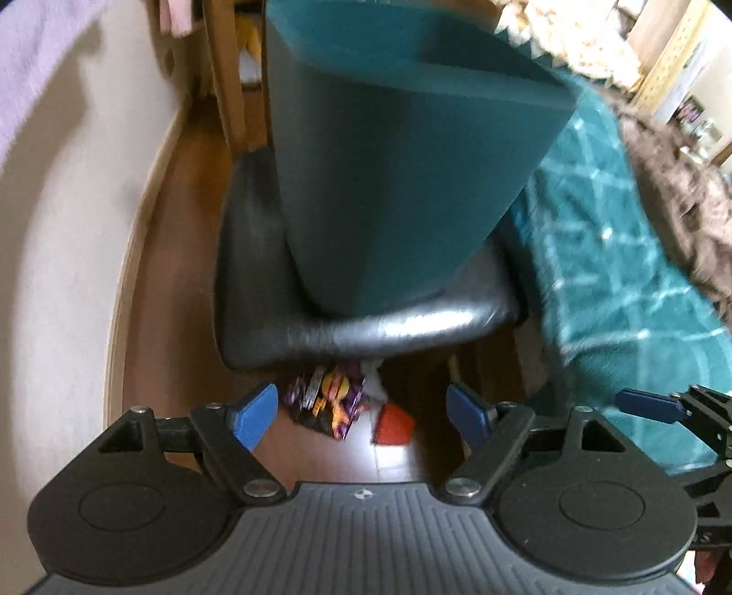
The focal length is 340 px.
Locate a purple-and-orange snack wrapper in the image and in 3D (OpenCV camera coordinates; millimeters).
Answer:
[327, 402], at (-82, 234, 778)

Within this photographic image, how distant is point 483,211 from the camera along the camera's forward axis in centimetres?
26.0

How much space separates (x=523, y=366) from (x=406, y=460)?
367 mm

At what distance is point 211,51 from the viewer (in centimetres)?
35.0

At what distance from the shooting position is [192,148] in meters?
1.05

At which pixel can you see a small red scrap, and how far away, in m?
(395,424), 0.778 m

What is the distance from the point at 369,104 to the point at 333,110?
21 mm

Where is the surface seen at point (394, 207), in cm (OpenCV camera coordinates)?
(2.0, -6.2, 21.8)

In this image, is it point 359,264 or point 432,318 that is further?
point 432,318

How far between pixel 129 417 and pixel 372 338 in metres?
0.34

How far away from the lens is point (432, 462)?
2.524 feet

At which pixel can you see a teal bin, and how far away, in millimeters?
(394, 174), 188 millimeters

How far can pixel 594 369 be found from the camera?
1.133ft

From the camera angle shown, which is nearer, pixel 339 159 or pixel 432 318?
pixel 339 159

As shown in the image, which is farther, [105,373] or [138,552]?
[105,373]

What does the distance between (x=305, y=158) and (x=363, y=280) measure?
0.13 m

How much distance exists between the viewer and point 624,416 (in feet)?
1.03

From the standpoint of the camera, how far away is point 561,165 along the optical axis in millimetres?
424

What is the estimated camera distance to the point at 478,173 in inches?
8.03

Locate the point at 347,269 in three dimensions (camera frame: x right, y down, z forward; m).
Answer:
(-0.014, -0.028, 0.291)

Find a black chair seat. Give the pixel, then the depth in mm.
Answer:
[356,330], 404 mm
